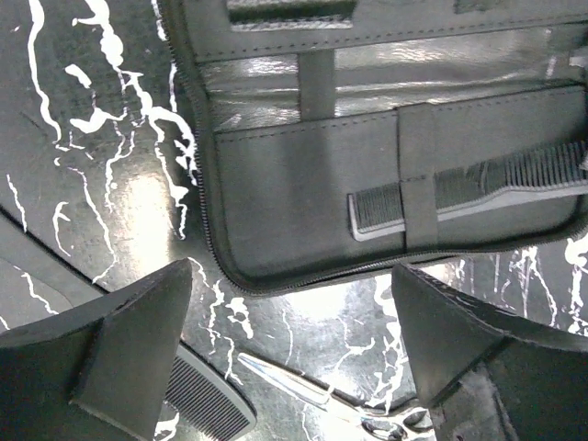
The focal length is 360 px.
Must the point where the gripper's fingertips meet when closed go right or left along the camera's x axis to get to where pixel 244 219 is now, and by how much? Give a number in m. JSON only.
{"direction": "left", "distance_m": 0.025}

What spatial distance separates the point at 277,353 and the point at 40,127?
169mm

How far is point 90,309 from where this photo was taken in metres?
0.09

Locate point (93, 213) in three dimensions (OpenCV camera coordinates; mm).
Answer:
(-100, -5, 176)

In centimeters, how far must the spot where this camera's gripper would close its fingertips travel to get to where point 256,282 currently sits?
4.9

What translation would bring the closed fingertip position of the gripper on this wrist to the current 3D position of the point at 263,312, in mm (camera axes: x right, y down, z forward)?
(-16, 31, 55)

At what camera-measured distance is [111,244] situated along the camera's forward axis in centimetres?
18.2

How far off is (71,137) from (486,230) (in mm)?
223

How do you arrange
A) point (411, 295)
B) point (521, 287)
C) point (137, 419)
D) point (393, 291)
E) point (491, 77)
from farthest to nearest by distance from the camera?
point (521, 287) > point (491, 77) > point (393, 291) > point (411, 295) > point (137, 419)

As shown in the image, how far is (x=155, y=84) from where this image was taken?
16.7 centimetres

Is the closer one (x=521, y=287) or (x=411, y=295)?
(x=411, y=295)

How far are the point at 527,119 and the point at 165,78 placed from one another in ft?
0.62

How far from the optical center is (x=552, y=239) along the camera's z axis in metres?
0.21

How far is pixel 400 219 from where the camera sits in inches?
7.69

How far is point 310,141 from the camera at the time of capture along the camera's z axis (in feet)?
0.60

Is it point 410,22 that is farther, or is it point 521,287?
point 521,287

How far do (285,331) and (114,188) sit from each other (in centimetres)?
12.0

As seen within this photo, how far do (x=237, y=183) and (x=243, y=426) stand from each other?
151mm

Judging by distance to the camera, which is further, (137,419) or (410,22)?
(410,22)

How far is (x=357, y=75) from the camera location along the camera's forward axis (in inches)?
6.89

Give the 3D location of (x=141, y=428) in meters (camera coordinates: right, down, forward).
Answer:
(-0.044, 0.059, 0.102)

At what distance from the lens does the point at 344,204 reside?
0.20 m

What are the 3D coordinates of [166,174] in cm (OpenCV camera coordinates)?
(-6.4, -2.5, 17.8)

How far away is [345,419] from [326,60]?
21.4 centimetres

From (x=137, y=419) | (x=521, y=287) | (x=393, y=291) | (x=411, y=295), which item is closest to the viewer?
(x=137, y=419)

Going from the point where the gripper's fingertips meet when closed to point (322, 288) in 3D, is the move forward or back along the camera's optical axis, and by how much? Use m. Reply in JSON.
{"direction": "forward", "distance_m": 0.058}

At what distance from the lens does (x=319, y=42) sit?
0.548 ft
